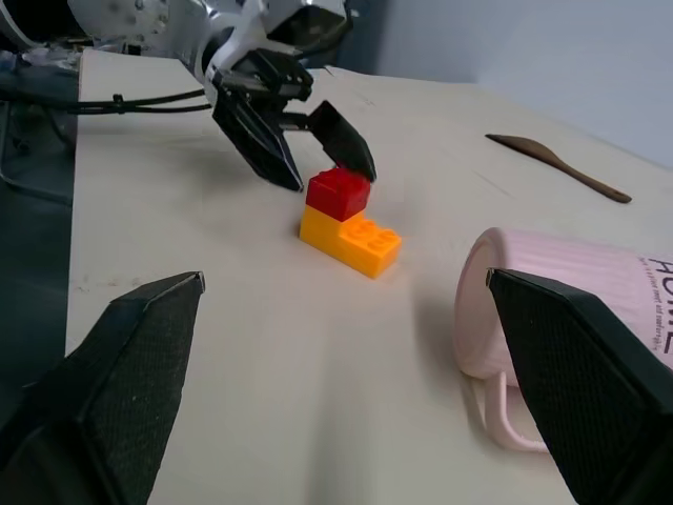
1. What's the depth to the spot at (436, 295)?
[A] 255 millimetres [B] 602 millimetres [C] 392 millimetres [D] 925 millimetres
A
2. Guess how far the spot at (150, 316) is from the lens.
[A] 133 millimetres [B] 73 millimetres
B
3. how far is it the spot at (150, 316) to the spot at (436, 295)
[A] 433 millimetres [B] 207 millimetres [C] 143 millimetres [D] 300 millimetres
B
